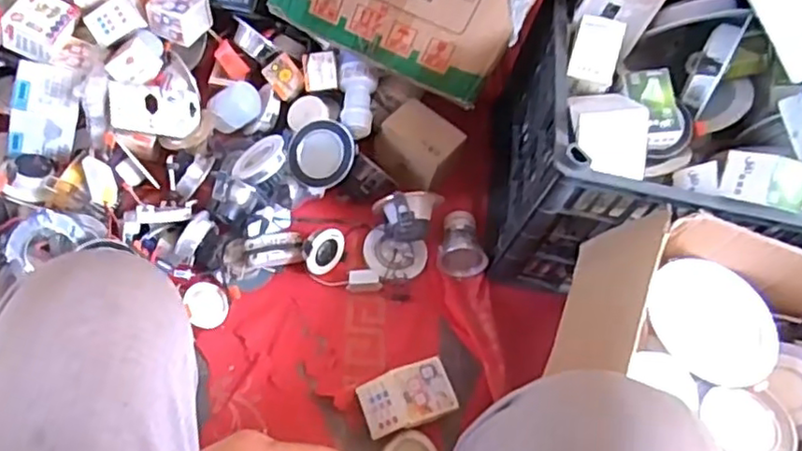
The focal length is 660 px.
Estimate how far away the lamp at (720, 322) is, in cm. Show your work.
Edge pixels: (649, 321), (775, 322)
Real span ≈ 13.6 cm
Span in the image = sqrt((775 - 649)^2 + (322 - 321)^2) = 126 px
Depth = focal length * real span / span in the image = 660 * 13.6 / 126 = 71.2 cm
